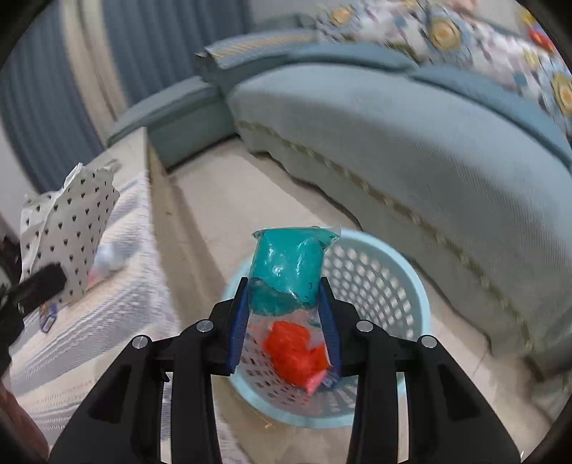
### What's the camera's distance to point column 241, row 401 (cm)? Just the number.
18.6

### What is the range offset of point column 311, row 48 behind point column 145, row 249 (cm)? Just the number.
56.1

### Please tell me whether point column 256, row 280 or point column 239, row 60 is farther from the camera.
point column 239, row 60

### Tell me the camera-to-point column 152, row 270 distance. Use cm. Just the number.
24.3

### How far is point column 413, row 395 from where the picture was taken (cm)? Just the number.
5.0

